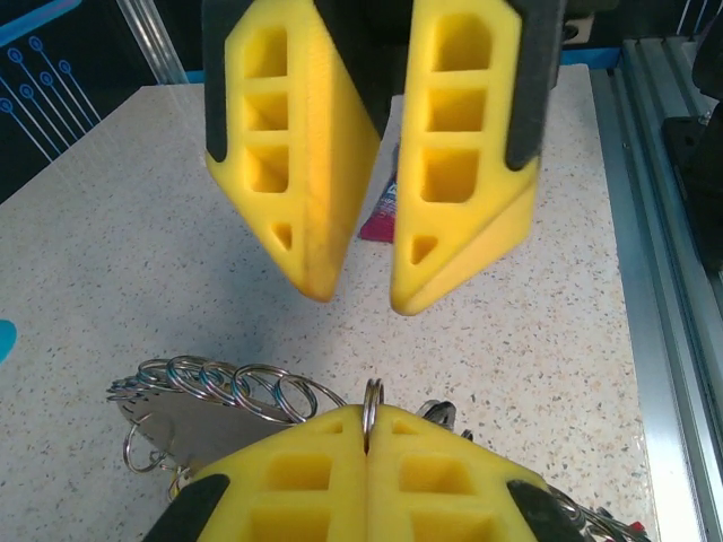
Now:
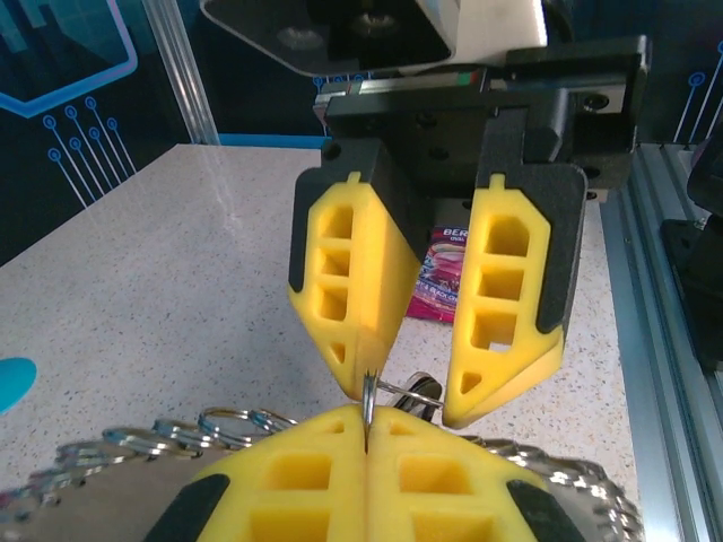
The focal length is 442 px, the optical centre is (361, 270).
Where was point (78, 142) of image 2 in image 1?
[30, 90]
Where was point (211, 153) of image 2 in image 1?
[180, 92]
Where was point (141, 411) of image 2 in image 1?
[126, 361]
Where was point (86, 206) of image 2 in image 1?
[51, 160]
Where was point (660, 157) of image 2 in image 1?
[661, 52]
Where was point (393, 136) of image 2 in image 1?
moved
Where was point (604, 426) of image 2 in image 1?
[603, 336]
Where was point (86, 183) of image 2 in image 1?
[47, 135]
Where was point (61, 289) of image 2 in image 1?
[34, 248]
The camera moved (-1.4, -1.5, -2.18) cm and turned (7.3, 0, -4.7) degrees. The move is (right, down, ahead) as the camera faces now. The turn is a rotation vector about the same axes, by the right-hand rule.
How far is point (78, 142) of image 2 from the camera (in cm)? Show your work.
Match in image 1: (30, 90)
Lens distortion: small
Without the rotation = (30, 90) rotated by (-7.3, 0, 4.7) degrees = (58, 128)
Parallax in x = 58 - 78 = -20 px
Pixels from centre = 58 - 361 = -303 px
Depth = (focal length * move right - pixels from centre * move ahead) / parallax = (442 * (-1.4) - (-303) * (-2.18)) / (-20) = (-618.8 - 660.54) / (-20) = -1279.34 / (-20) = 64.0 cm
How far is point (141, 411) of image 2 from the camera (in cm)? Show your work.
Match in image 1: (126, 361)
Lens distortion: small
Without the rotation = (126, 361) rotated by (-7.3, 0, 4.7) degrees = (109, 401)
Parallax in x = 109 - 141 = -32 px
Pixels from centre = 109 - 361 = -252 px
Depth = (focal length * move right - pixels from centre * move ahead) / parallax = (442 * (-1.4) - (-252) * (-2.18)) / (-32) = (-618.8 - 549.36) / (-32) = -1168.16 / (-32) = 36.5 cm
